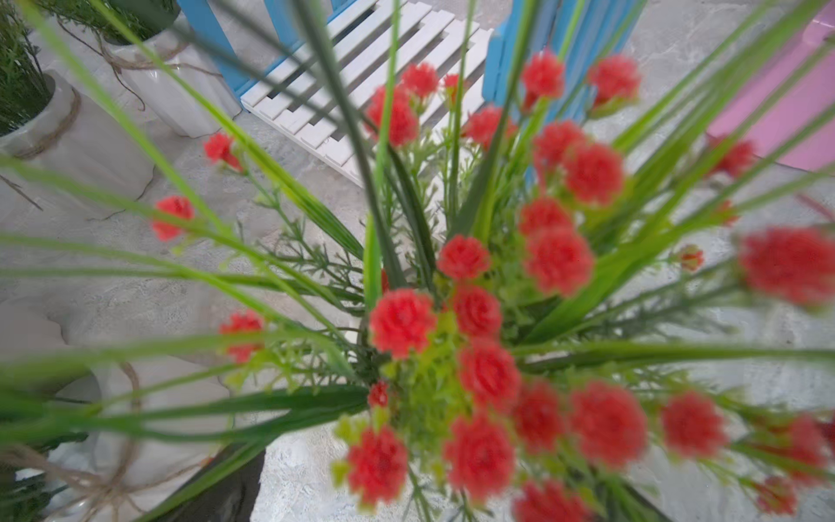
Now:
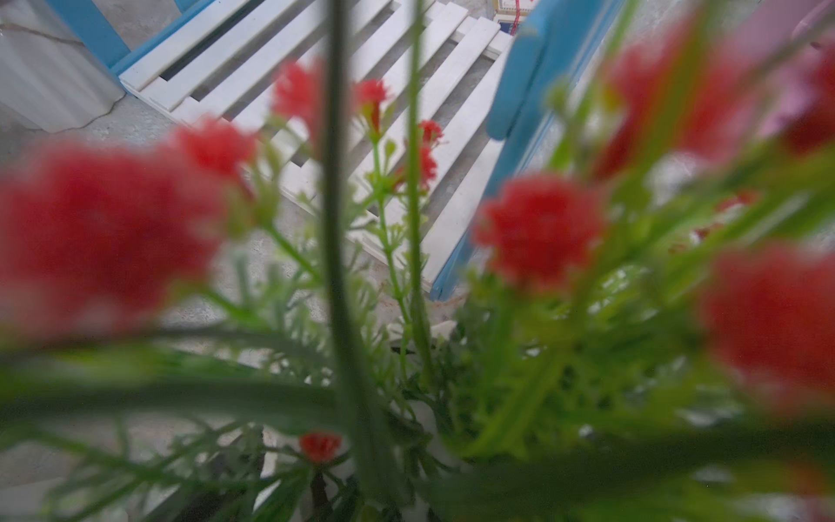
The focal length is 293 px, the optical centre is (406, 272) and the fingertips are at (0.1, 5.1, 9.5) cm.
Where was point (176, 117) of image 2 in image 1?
[276, 124]
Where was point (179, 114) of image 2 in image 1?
[279, 121]
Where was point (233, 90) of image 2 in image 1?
[317, 103]
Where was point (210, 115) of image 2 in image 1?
[300, 121]
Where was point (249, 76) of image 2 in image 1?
[329, 93]
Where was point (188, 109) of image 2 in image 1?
[285, 117]
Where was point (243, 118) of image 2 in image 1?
[322, 123]
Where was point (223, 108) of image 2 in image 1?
[309, 117]
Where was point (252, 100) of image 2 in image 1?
[330, 109]
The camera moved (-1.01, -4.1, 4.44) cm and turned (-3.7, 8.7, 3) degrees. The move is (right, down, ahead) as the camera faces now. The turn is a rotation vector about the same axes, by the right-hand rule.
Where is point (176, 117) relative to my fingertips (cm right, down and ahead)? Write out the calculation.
In image 1: (276, 124)
Lens distortion: small
Without the rotation = (276, 124) rotated by (3.7, -8.7, -3) degrees = (203, 94)
Disparity in x = 203 - 176 = 27 px
Pixels from centre = 203 - 406 = -203 px
Depth = (focal length · move right - pixels from centre · move ahead) / disparity = (293 · (-1.01) - (-203) · 4.44) / 27 = (-295.93 - (-901.32)) / 27 = 605.39 / 27 = 22.4 cm
Right of the camera ≈ -17.7 cm
Down from the camera ≈ -11.1 cm
Offset = (right, down, depth) - fingertips = (-17.7, -11.1, 22.4) - (0.1, 5.1, 9.5) = (-17.8, -16.2, 12.9) cm
Between the fingers? no
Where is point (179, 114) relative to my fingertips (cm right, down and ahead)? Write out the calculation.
In image 1: (279, 121)
Lens distortion: small
Without the rotation = (279, 121) rotated by (3.7, -8.7, -3) degrees = (206, 90)
Disparity in x = 206 - 179 = 27 px
Pixels from centre = 206 - 406 = -200 px
Depth = (focal length · move right - pixels from centre · move ahead) / disparity = (293 · (-1.01) - (-200) · 4.44) / 27 = (-295.93 - (-888)) / 27 = 592.07 / 27 = 21.9 cm
Right of the camera ≈ -17.0 cm
Down from the camera ≈ -11.1 cm
Offset = (right, down, depth) - fingertips = (-17.0, -11.1, 21.9) - (0.1, 5.1, 9.5) = (-17.1, -16.2, 12.4) cm
Between the fingers? no
